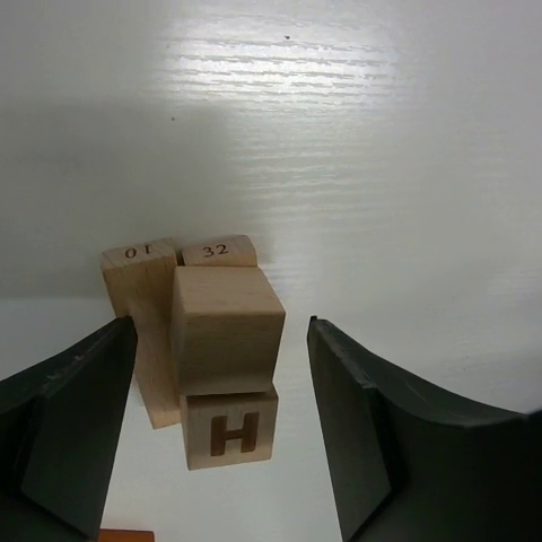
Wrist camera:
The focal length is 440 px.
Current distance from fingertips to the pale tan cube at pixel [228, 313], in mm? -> 29 millimetres
